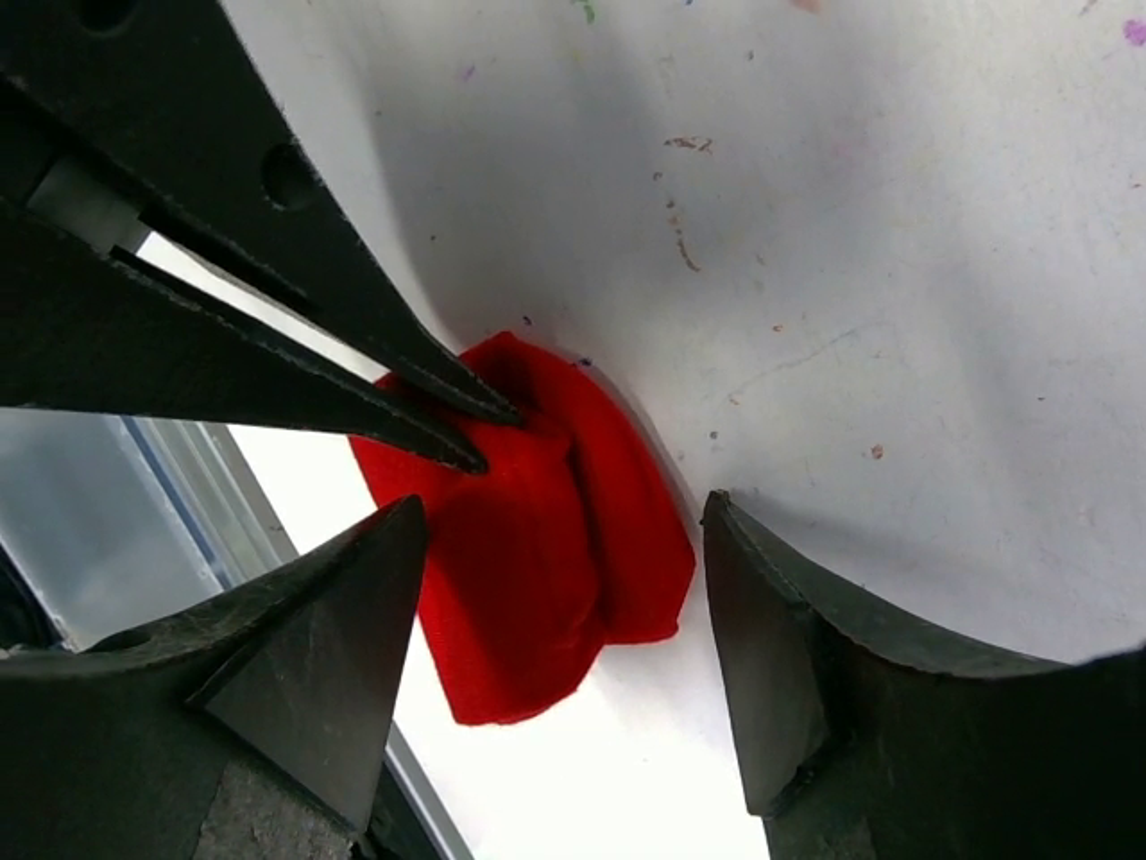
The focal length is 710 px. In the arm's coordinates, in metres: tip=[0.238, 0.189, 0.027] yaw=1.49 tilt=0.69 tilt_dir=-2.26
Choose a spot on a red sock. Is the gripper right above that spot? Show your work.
Red sock: at (559, 559)
Going straight down, the gripper lands at: (562, 513)
Error right in the picture: about 0.003 m
Error up in the picture: about -0.009 m
Picture right, in the arm's axes = (cos(yaw), sin(yaw)) = (cos(1.49), sin(1.49)) = (0.081, 0.997)
Picture up, in the arm's axes = (-sin(yaw), cos(yaw)) = (-0.997, 0.081)
Move = error right * picture right + error up * picture up = 0.003 * (0.081, 0.997) + (-0.009) * (-0.997, 0.081) = (0.009, 0.002) m
Goal = tip + move = (0.238, 0.189) + (0.009, 0.002) = (0.247, 0.191) m
Length of the move = sqrt(0.009^2 + 0.002^2) = 0.009 m
Lined up (within 0.02 m)? 0.009 < 0.02, so yes
